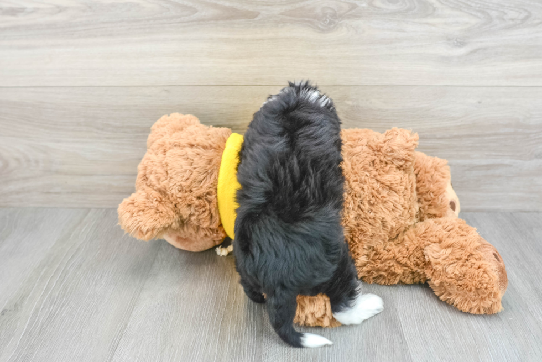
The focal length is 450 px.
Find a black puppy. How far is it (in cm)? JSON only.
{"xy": [295, 213], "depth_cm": 46.4}
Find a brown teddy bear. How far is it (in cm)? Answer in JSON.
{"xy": [373, 213], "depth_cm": 54.8}
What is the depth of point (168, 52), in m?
0.62
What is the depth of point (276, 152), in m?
0.48
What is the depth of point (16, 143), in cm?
70.3
